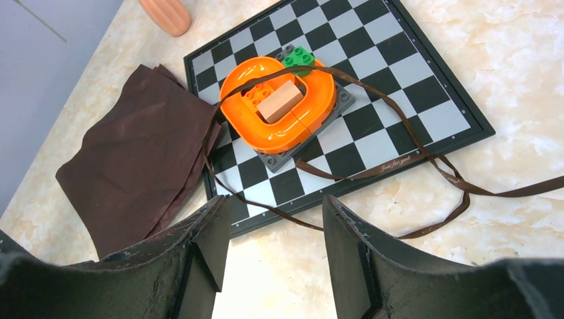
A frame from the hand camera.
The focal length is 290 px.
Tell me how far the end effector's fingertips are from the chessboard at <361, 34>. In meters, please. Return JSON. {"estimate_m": 0.296}
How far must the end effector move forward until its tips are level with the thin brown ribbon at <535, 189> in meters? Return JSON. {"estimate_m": 0.067}
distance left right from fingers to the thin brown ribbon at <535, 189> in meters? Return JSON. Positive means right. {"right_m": 0.235}
